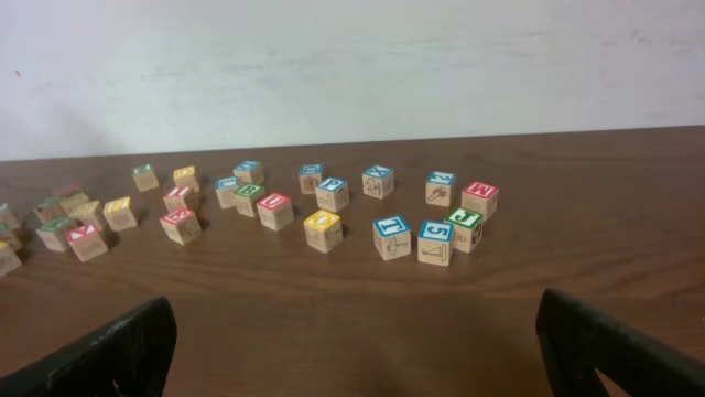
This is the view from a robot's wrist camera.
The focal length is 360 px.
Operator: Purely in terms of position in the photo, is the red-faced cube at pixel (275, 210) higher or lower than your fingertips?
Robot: higher
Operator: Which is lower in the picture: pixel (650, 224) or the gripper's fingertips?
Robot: the gripper's fingertips
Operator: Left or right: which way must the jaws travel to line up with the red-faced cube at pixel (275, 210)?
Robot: left
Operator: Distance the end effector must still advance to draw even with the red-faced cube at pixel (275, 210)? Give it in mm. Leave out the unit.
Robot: 296
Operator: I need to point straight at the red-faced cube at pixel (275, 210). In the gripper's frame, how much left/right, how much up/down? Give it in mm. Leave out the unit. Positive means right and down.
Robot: (-86, 114)
